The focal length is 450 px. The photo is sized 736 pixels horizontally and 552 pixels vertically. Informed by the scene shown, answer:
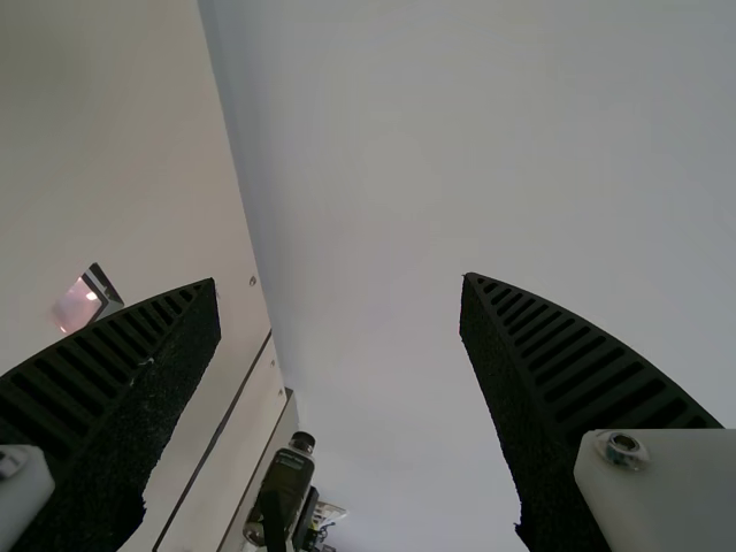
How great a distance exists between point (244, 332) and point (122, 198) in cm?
34.2

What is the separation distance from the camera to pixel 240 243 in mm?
586

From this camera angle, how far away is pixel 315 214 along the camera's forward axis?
1.928 feet

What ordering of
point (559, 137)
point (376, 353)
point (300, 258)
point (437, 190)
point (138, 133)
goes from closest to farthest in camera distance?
point (138, 133) → point (559, 137) → point (437, 190) → point (300, 258) → point (376, 353)

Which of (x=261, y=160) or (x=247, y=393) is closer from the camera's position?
(x=261, y=160)

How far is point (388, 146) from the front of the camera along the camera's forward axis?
48.1cm

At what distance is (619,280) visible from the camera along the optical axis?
0.51 m

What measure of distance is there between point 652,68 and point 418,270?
33.6 cm

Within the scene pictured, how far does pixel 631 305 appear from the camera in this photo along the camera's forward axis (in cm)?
52.7

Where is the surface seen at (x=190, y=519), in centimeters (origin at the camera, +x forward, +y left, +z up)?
(66.5, 26.6, -37.5)

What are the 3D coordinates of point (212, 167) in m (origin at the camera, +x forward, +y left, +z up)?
(0.466, 0.163, 0.105)

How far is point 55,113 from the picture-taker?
277mm

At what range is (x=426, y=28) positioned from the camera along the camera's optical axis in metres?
0.38

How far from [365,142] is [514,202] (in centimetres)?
17.4

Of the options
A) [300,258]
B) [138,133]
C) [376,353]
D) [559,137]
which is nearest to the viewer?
[138,133]

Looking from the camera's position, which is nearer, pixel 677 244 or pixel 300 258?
pixel 677 244

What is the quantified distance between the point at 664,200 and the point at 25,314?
0.54 meters

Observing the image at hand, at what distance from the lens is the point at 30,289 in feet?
0.97

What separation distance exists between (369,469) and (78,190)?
3.526ft

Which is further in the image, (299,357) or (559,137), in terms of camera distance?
(299,357)

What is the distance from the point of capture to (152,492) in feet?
1.74

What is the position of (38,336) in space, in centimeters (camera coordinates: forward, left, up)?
(31.5, 23.4, -4.8)

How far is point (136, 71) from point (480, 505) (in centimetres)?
109.5
